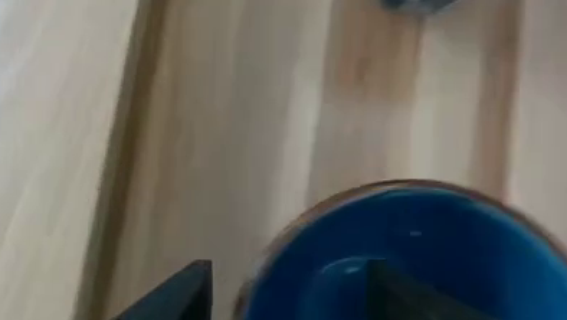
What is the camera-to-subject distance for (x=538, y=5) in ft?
0.755

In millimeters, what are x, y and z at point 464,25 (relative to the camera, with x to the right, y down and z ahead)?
(84, -62, 230)

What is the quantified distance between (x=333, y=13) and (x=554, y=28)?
10.2cm

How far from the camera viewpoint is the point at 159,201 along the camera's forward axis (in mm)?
216

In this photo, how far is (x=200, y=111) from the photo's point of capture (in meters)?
0.225

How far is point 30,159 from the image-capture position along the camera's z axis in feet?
0.582

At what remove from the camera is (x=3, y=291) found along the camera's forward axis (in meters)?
0.167

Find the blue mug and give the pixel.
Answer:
(436, 248)

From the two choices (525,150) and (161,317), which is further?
(525,150)

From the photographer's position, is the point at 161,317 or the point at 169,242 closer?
the point at 161,317

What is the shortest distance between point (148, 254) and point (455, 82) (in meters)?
0.163

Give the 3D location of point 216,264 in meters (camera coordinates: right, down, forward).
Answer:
(-0.031, 0.048, 0.209)

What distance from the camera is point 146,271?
20.9 cm

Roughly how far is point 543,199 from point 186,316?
0.188m

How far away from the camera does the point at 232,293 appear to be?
0.678ft

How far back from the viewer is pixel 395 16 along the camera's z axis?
232mm

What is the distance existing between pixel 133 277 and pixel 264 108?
10.0 cm
